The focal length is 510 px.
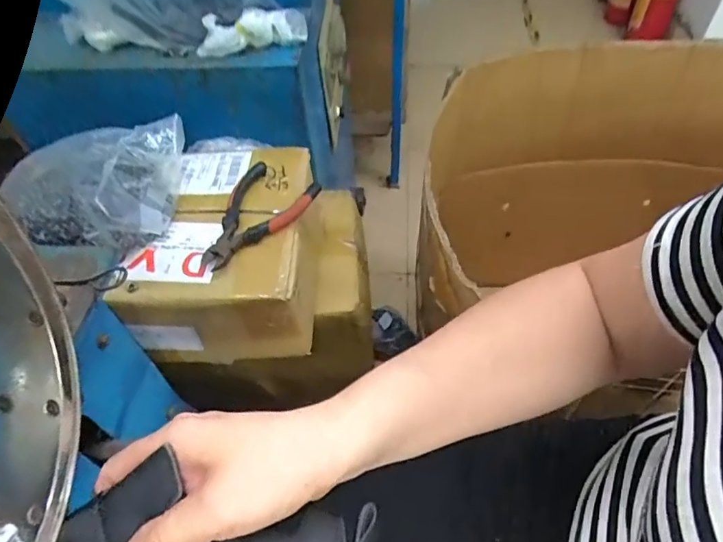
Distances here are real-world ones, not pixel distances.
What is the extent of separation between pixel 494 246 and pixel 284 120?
0.69m

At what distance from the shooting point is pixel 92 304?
43.8 cm

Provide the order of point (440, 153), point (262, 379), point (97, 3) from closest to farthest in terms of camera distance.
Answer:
point (97, 3) → point (262, 379) → point (440, 153)

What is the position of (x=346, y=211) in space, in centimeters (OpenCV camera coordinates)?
(-2.2, -8.7, 74.0)

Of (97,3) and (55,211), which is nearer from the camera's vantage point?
(55,211)

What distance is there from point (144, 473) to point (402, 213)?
1.39m

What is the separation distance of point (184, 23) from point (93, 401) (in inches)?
18.18

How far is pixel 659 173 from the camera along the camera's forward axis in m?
1.06

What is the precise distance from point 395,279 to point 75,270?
0.95 meters

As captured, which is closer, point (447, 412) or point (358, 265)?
point (447, 412)

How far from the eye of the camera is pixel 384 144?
1.45 metres

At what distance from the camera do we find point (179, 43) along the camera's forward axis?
645 mm

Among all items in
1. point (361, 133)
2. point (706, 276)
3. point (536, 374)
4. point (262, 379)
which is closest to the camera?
point (706, 276)

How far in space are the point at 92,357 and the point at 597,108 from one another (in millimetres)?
1014

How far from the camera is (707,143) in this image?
1.19 metres

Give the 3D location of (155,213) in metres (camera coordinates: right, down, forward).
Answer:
(-0.212, -0.059, 0.527)

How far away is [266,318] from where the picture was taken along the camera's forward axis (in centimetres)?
52.6

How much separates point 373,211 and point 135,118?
97.1 cm

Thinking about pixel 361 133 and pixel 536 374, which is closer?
pixel 536 374

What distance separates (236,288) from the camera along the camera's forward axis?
51.3cm

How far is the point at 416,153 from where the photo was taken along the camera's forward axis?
1.56 meters

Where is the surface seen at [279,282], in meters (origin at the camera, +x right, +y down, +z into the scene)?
(-0.081, 0.011, 0.510)

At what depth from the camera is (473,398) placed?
294mm
